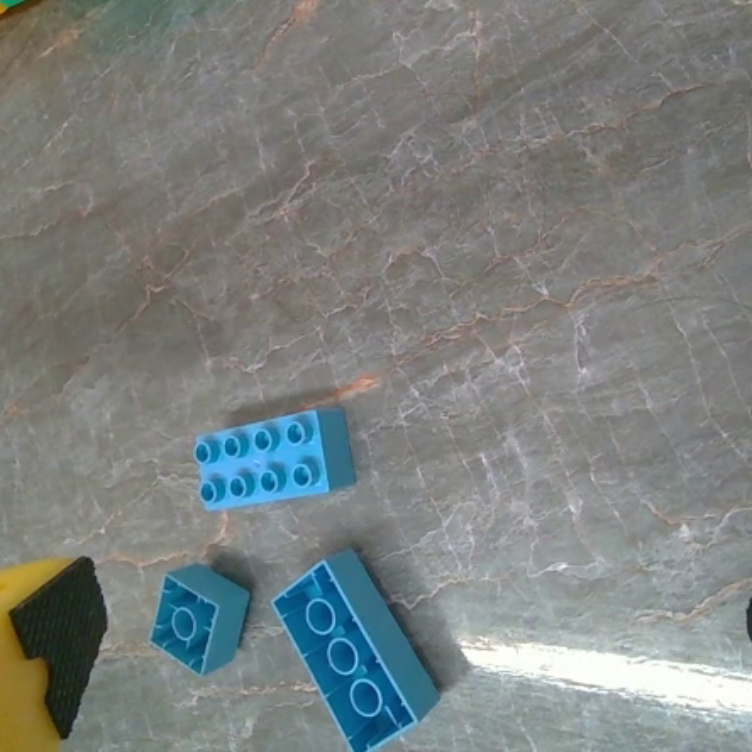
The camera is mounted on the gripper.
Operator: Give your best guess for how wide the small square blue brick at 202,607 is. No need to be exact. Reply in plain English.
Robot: That'd be about 4cm.
